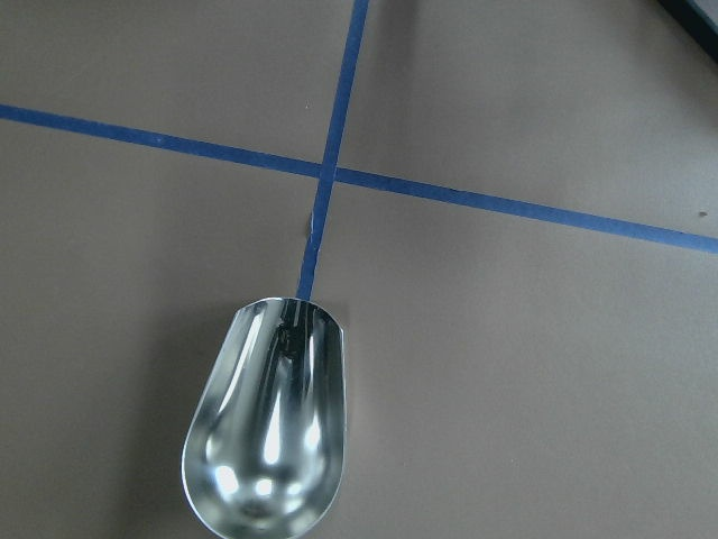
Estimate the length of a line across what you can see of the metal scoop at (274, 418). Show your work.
True span ≈ 9.4 cm
Opposite edges: (193, 418), (344, 418)
Span in the image = 344 - 193 = 151 px
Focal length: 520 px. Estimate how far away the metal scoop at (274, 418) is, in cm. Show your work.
Distance = focal length · true span / span in the image = 520 · 9.4 / 151 = 32.4 cm
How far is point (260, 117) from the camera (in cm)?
35.7
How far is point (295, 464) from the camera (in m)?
0.326
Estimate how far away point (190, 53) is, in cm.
35.9
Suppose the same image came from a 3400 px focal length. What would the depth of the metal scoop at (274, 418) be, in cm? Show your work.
Distance = focal length · true span / span in the image = 3400 · 9.4 / 151 = 211.7 cm
